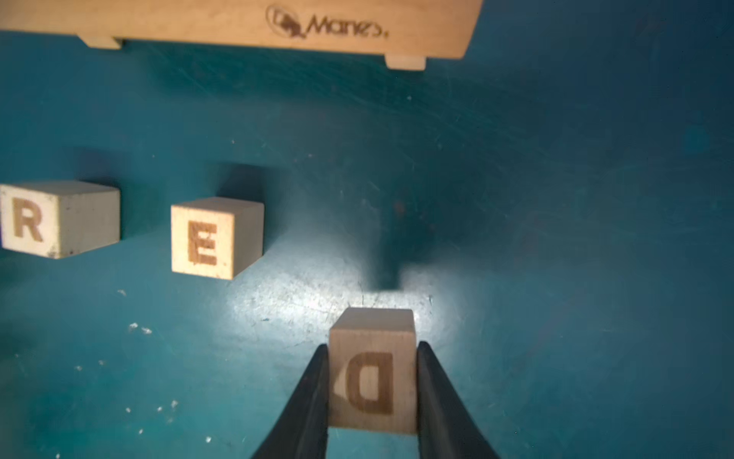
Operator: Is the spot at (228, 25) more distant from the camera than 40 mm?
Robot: Yes
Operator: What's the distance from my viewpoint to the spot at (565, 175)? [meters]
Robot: The camera is separated from the spot at (565, 175) by 0.130 m.
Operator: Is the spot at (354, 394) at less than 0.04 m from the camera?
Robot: No
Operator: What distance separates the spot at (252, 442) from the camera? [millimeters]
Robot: The estimated depth of the spot at (252, 442) from the camera is 168 mm.
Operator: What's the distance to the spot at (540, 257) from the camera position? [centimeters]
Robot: Relative to the camera, the spot at (540, 257) sits at a depth of 13.7 cm.
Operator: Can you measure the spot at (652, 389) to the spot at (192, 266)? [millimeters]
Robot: The spot at (192, 266) lies at a distance from the spot at (652, 389) of about 251 mm.
